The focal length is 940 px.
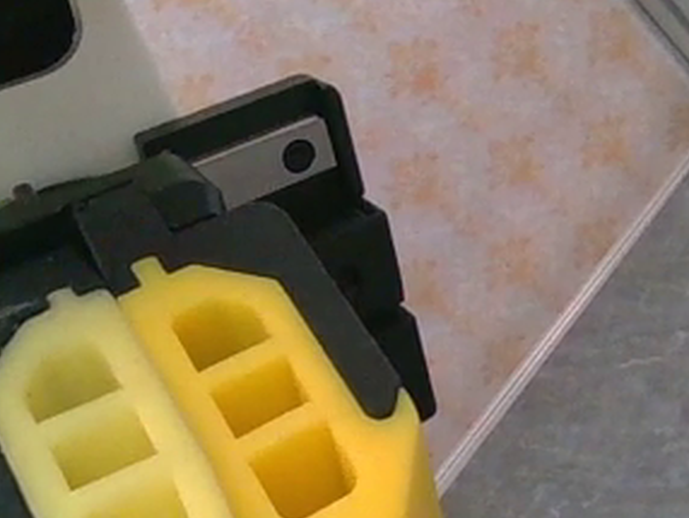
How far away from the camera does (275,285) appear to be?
12.5cm

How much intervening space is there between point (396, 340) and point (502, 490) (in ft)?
1.934

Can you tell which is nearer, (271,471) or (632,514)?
(271,471)

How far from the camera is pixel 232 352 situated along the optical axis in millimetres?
126

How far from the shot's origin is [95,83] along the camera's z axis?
15.0cm

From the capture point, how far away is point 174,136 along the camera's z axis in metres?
0.159

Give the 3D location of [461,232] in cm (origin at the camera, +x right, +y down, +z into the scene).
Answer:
(10.6, -2.3, 84.5)

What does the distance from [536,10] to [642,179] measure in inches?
7.57

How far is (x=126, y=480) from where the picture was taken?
10.5cm

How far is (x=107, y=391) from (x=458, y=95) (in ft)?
2.372

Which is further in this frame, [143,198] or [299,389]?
[143,198]

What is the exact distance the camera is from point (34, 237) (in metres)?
0.137

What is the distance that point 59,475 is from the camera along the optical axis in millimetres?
106

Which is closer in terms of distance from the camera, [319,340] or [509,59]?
[319,340]

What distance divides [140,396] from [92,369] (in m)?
0.010

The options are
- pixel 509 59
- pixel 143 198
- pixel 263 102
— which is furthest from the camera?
pixel 509 59

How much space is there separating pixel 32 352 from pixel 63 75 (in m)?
0.048

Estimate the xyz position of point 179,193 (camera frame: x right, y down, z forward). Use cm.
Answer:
(-2.3, -0.9, 13.7)

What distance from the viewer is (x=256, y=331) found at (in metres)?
0.123

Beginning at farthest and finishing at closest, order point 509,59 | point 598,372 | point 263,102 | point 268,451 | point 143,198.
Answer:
point 509,59, point 598,372, point 263,102, point 143,198, point 268,451

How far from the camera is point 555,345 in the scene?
0.789m

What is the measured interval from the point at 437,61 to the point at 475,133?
7.1 centimetres

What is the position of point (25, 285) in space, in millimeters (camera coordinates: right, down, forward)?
(-43, 4, 132)
